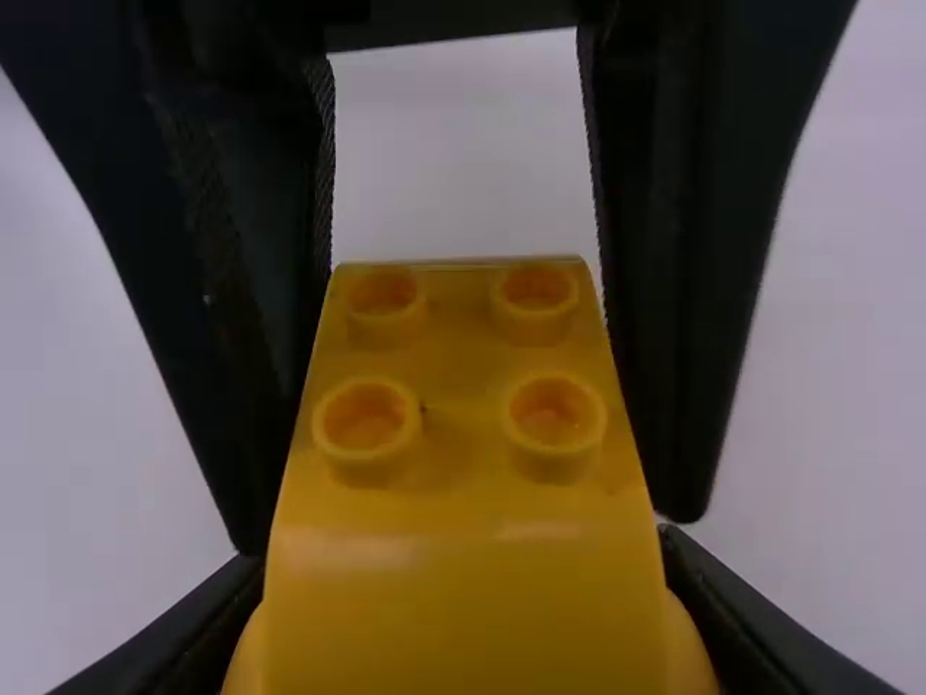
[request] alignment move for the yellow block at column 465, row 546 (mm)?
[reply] left by 1 millimetre, then up by 32 millimetres
